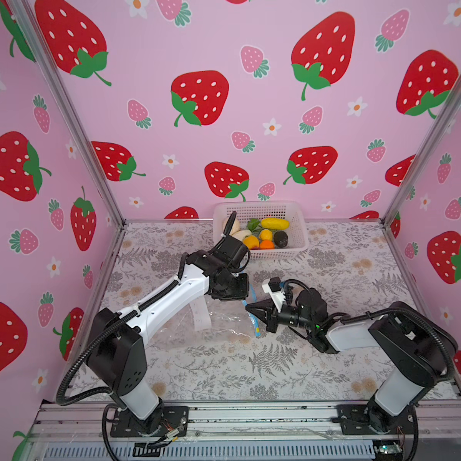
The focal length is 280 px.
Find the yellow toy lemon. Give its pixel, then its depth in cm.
(266, 235), 113.3 cm
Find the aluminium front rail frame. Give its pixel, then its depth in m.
(460, 430), 0.742 m
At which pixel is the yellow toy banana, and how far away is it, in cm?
(271, 223), 116.8 cm
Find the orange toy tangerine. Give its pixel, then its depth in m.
(266, 244), 1.110 m
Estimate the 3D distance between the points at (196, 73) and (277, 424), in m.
1.02
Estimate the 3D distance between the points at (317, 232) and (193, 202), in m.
0.55
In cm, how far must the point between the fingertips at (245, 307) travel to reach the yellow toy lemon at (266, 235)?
38.7
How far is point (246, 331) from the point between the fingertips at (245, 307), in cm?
7.5
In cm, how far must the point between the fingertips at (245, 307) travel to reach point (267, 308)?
7.9
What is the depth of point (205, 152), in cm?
102.9
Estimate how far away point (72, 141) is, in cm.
93.3
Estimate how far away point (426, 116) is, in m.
0.92
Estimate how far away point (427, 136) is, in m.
0.97
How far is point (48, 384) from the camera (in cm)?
80.1
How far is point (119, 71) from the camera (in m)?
0.82
